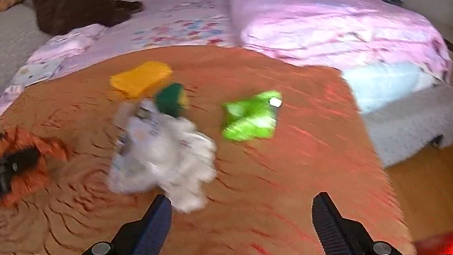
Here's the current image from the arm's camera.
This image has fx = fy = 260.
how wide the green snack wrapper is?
0.054 m
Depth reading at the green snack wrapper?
0.253 m
